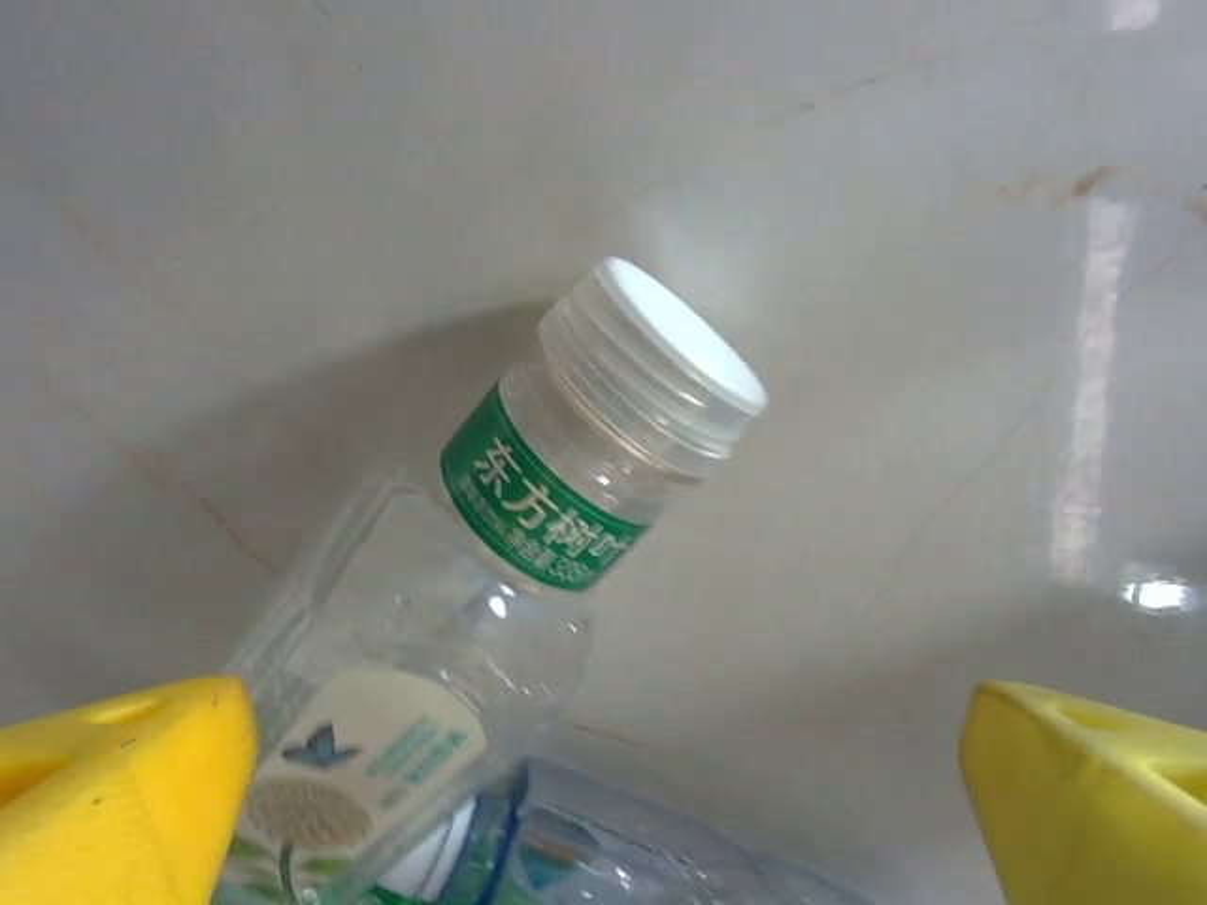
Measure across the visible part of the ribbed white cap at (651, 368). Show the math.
Physical size ≈ 3.8 cm
Opposite edges: (563, 298), (738, 438)
Size in pixels = sqrt((738 - 563)^2 + (438 - 298)^2) = 224 px
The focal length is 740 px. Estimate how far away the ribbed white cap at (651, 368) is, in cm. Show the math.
Depth = focal length * physical size / size in pixels = 740 * 3.8 / 224 = 12.6 cm
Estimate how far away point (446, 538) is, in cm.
12.8
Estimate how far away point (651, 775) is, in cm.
21.7
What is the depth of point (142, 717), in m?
0.080
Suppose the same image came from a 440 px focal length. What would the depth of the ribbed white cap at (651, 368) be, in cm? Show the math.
Depth = focal length * physical size / size in pixels = 440 * 3.8 / 224 = 7.5 cm
